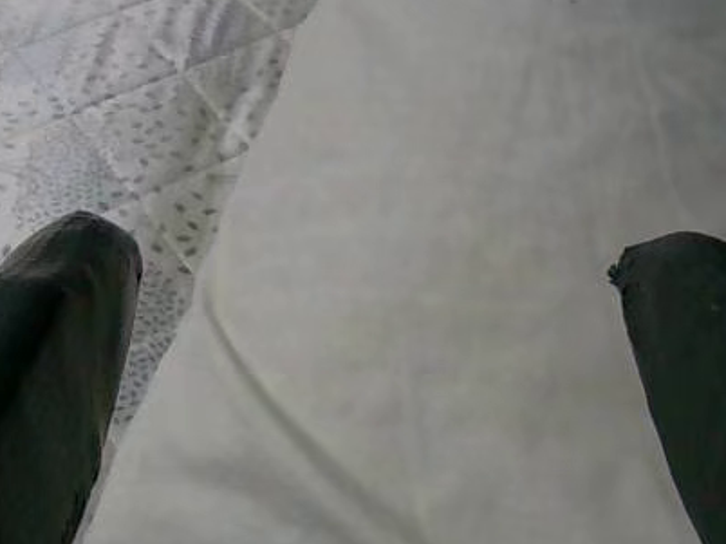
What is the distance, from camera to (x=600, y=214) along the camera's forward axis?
30.0 cm

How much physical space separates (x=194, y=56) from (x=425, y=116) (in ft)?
1.04

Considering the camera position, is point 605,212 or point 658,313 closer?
point 658,313

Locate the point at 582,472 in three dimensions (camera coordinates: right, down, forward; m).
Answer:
(0.072, 0.066, 0.251)

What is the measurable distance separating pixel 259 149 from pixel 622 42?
7.48 inches

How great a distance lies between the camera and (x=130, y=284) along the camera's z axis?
0.321ft

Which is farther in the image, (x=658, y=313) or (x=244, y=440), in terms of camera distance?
(x=244, y=440)

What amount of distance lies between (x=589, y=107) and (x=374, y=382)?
0.16 m

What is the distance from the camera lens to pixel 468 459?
258 mm

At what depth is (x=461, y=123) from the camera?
0.33m

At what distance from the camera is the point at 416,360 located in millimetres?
276

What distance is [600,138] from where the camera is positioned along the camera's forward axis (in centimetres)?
32.0

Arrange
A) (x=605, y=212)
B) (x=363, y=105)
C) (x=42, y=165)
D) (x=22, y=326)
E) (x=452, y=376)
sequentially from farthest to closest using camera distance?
(x=42, y=165) → (x=363, y=105) → (x=605, y=212) → (x=452, y=376) → (x=22, y=326)

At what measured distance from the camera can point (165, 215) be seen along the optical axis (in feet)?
1.62

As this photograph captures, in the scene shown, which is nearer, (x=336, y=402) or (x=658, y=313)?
(x=658, y=313)

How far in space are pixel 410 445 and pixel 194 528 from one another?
0.09 metres

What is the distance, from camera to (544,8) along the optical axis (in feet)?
1.23

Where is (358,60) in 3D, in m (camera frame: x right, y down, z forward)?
(-0.002, -0.111, 0.381)

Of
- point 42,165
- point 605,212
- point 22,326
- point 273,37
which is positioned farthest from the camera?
point 273,37

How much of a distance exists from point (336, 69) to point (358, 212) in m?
0.11

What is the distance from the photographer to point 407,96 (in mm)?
350

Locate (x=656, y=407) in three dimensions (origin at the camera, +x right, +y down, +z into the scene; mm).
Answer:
(38, 17, 99)

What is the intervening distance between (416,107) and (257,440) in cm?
16.8
